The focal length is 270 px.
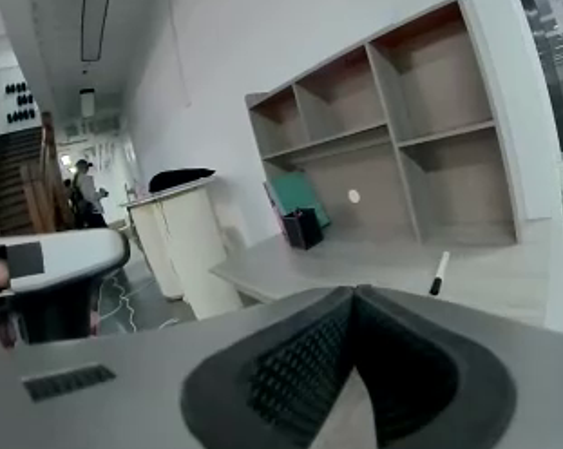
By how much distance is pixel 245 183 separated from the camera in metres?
1.55

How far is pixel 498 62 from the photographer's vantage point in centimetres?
41.1

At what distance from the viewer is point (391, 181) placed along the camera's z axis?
79.5cm

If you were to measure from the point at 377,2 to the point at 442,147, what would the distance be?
0.47 metres

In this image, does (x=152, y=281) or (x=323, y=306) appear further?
(x=152, y=281)

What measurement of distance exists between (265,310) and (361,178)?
854 mm

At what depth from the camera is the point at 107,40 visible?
2.55 meters

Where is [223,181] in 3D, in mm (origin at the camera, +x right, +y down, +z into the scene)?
(-377, -263, 1784)

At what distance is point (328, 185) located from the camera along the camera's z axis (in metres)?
1.03

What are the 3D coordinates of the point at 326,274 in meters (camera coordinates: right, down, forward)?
(0.114, 0.131, 0.719)

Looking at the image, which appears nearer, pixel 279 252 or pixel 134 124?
pixel 279 252

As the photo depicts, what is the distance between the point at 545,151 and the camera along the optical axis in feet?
1.36

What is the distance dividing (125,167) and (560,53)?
6.59 m

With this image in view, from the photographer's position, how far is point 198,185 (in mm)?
1391

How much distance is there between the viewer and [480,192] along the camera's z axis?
1.914ft

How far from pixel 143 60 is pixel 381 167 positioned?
295.6cm

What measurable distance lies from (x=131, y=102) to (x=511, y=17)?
173.19 inches

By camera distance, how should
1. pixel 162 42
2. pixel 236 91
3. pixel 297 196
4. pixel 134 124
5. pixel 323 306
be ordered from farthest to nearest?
1. pixel 134 124
2. pixel 162 42
3. pixel 236 91
4. pixel 297 196
5. pixel 323 306

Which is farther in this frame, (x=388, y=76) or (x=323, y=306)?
(x=388, y=76)

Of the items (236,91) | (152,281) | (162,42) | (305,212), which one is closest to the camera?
(305,212)

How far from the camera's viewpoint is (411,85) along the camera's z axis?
61.0cm

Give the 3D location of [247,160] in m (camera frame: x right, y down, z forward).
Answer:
(-0.188, -0.331, 1.440)

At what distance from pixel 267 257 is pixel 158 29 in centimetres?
231.1
